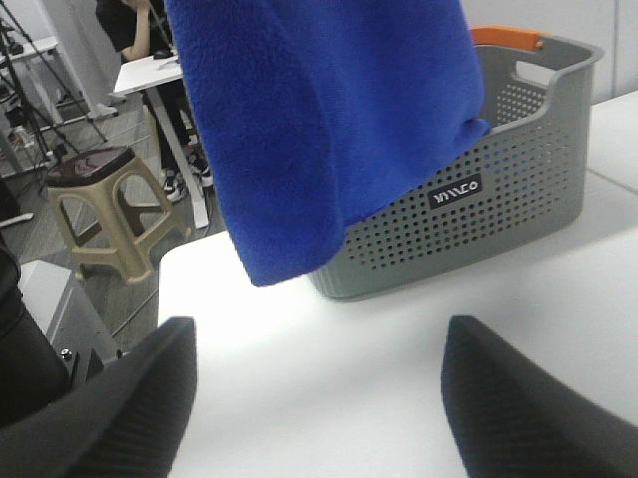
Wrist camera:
Prompt: Tell me the distance from the camera to the stool at [99, 209]. Give it in cm. Reply in plain English.
Response: 167.5 cm.

Prompt: Tell me the distance from the camera to the towel at [319, 129]. Give it in cm. Reply in plain English.
Response: 21.0 cm.

Prompt: Tell me the distance from the camera to the grey perforated basket at [479, 199]. Give it in cm. Reply in plain English.
Response: 49.9 cm.

Prompt: Tell me the distance from the camera to point [18, 337]. Give it in cm. Reply in plain English.
Response: 42.6 cm.

Prompt: Tell me the distance from the camera to point [85, 53]. Give it in cm. Reply in plain English.
Response: 362.4 cm.

